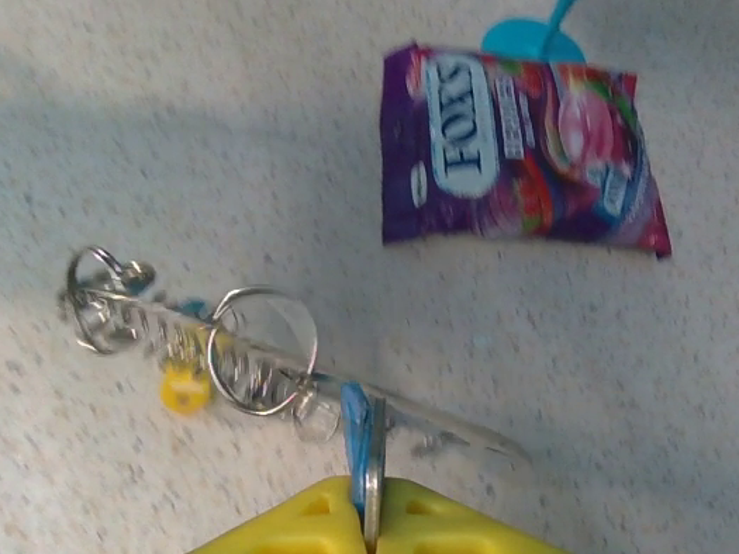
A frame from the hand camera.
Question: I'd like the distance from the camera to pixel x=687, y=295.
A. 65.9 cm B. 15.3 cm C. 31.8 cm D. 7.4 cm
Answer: C

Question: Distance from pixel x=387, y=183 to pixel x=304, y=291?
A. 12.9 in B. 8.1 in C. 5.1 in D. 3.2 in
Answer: D

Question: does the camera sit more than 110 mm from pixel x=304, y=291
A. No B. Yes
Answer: B

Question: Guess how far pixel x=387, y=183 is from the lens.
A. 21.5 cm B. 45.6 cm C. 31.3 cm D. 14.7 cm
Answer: C

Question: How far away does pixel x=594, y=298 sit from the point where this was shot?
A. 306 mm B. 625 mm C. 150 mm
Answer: A

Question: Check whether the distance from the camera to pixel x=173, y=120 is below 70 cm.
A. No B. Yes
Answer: B

